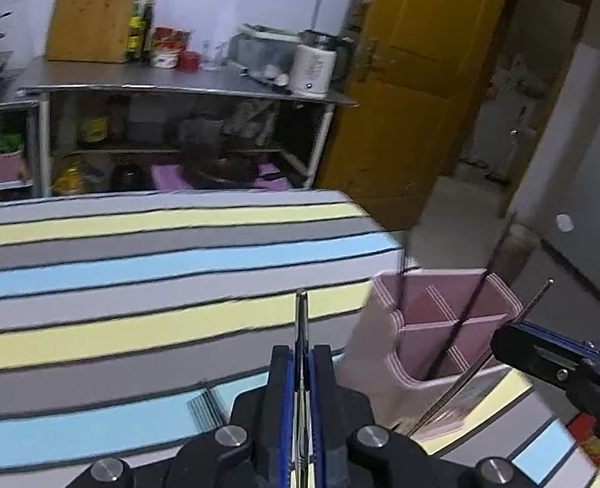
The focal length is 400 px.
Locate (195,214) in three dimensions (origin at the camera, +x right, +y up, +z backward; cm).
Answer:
(-15.8, 4.5, -59.0)

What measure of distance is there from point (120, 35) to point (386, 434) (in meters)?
1.56

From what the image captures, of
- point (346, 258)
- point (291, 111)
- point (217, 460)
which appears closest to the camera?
point (217, 460)

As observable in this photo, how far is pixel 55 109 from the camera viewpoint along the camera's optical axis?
1182mm

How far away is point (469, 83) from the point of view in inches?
72.92

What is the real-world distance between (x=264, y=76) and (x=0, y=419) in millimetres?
1441

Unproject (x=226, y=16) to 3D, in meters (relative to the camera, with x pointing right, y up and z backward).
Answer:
(-0.305, 0.944, -1.447)

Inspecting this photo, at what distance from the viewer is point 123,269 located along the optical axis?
17.83 inches

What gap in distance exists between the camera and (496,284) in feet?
1.19

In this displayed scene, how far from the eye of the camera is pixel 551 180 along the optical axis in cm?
255.8

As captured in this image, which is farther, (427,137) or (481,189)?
(481,189)

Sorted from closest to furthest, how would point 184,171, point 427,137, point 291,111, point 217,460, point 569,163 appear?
point 217,460, point 184,171, point 291,111, point 427,137, point 569,163

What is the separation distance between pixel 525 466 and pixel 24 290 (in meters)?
0.60

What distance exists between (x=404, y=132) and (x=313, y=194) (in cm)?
125.0

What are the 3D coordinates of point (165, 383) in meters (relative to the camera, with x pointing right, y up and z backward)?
(-0.126, -0.129, -0.342)

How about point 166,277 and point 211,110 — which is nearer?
point 166,277

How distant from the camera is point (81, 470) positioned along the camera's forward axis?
9.67 inches

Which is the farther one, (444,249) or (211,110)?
(444,249)

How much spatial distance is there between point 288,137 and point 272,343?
4.753 feet

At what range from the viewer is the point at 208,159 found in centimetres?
148.6

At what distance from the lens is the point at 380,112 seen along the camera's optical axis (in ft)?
5.48

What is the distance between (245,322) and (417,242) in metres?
1.91

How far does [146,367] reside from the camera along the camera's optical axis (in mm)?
350
